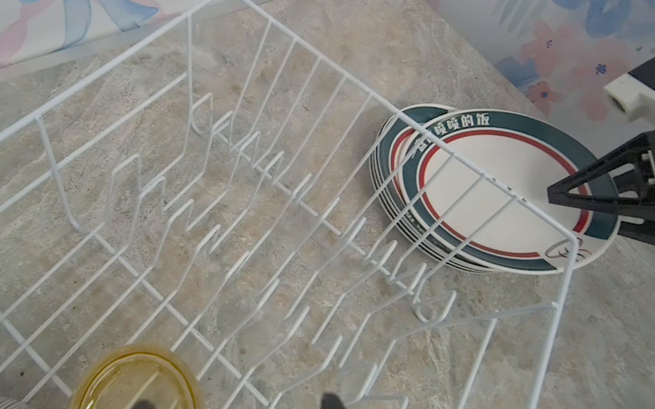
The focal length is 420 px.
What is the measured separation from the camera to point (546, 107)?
682 mm

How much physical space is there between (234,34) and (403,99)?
219mm

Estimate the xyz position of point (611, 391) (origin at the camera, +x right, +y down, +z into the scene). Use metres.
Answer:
(0.243, 0.155, 0.452)

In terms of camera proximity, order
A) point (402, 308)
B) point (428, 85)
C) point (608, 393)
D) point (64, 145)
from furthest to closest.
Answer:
point (428, 85), point (608, 393), point (402, 308), point (64, 145)

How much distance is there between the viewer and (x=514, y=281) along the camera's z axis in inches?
18.47

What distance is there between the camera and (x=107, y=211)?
319mm

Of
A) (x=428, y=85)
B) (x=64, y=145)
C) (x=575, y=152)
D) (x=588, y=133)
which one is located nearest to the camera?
(x=64, y=145)

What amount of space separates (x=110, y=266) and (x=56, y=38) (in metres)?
0.25

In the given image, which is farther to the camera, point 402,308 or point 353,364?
point 402,308

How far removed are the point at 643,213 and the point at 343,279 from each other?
0.757ft

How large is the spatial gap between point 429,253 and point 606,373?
191 mm

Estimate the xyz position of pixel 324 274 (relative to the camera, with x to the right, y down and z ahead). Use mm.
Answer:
(-7, 59, 386)

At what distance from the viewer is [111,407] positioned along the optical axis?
0.581 ft

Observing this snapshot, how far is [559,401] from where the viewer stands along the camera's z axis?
16.73 inches

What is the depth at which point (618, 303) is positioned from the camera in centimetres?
51.0

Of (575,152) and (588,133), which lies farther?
(588,133)

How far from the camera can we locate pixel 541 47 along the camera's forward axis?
2.137 feet

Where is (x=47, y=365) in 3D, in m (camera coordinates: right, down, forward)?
(-0.196, 0.108, 0.262)

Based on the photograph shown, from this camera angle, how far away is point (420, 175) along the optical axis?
0.45 meters

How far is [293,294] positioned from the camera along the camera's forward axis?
364 millimetres

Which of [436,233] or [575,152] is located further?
[575,152]

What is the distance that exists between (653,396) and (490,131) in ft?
0.88

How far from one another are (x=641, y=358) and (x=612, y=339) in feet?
0.10
